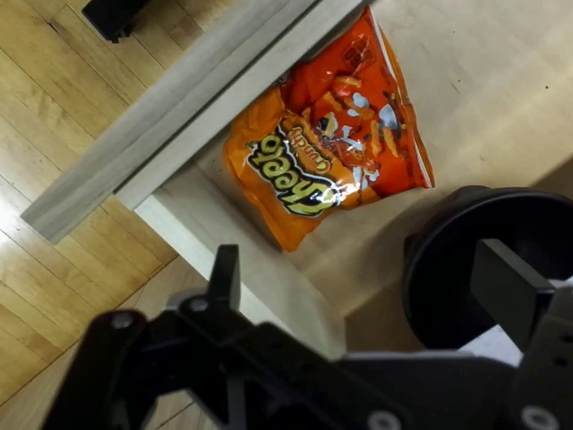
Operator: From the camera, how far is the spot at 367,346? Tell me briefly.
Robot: About 13.0 inches from the camera.
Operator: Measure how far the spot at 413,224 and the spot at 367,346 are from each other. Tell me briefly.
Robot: Around 3.9 inches, point to point.
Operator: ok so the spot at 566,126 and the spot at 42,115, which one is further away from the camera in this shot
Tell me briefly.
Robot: The spot at 42,115, I'd say.
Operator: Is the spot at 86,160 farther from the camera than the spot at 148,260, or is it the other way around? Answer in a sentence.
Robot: The more distant is the spot at 148,260.
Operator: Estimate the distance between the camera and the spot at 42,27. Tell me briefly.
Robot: Roughly 36.4 inches from the viewpoint.
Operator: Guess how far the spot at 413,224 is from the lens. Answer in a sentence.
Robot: Its depth is about 12.4 inches.
